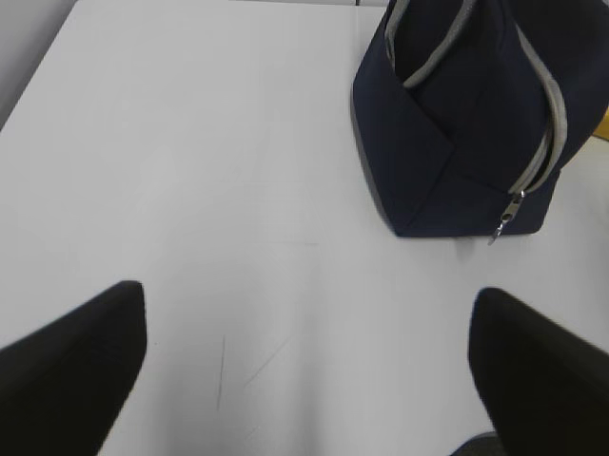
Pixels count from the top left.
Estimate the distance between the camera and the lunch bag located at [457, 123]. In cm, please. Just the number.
29.3

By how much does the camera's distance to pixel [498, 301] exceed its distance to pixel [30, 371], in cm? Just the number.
3.5

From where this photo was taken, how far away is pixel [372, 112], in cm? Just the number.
38.0

